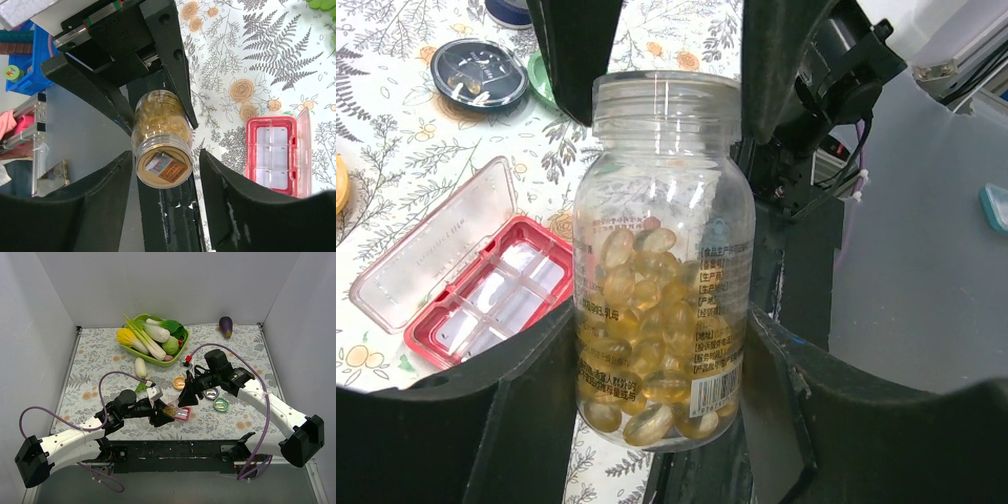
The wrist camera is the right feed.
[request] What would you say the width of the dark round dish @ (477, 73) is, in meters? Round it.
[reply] 0.07 meters
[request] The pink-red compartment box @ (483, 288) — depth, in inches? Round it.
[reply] 11 inches
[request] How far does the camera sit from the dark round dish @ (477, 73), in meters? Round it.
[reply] 0.34 meters
